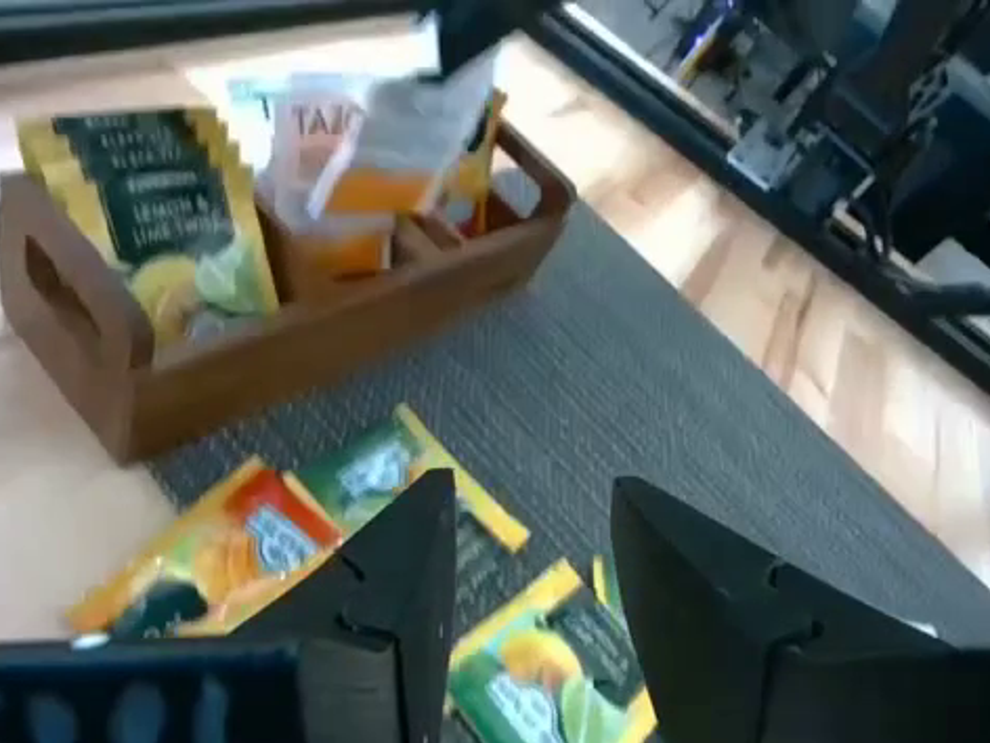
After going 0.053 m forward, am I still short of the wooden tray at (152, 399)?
Yes
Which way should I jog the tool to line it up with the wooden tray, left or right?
left
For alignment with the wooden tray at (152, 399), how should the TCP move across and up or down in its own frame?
Left: 0.114 m, then down: 0.021 m
